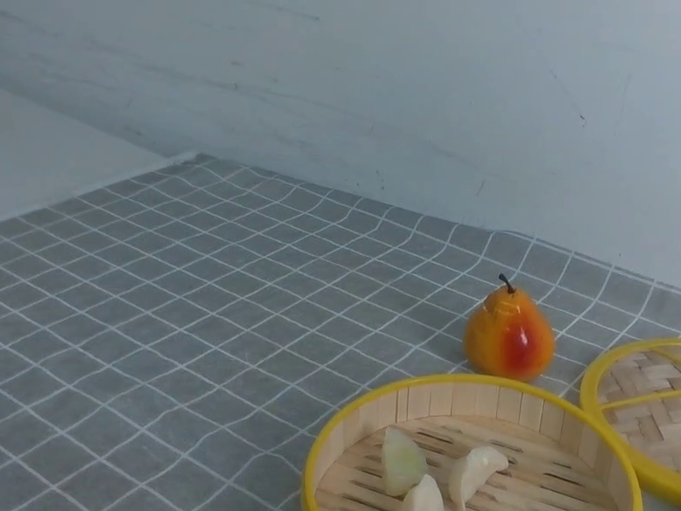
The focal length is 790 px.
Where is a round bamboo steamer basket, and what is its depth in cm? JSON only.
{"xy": [567, 486], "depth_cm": 57.2}
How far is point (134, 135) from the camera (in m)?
1.196
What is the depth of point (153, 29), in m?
1.076
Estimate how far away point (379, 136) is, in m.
0.959
